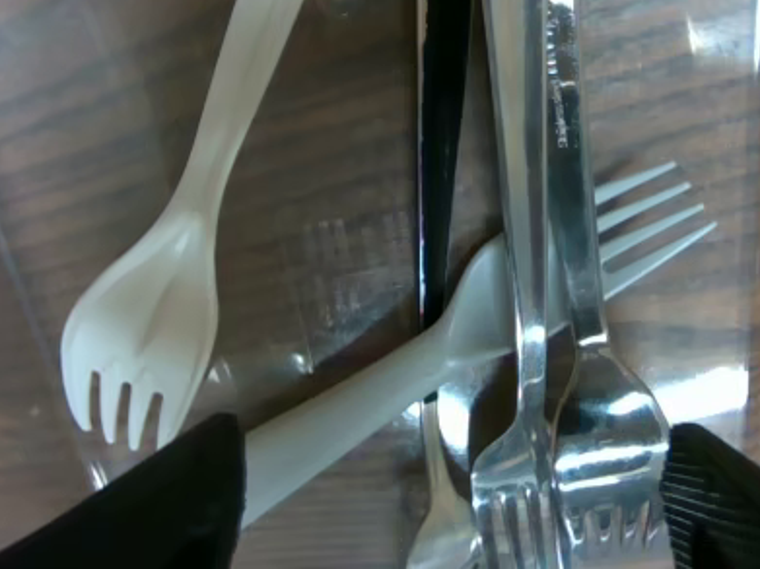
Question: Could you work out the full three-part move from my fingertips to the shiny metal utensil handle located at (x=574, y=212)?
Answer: 2.4 centimetres right, 1.9 centimetres up, 4.2 centimetres forward

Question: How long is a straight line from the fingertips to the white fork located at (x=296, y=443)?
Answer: 7.4 centimetres

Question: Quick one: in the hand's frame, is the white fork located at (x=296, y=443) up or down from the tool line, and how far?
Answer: 4.5 centimetres down

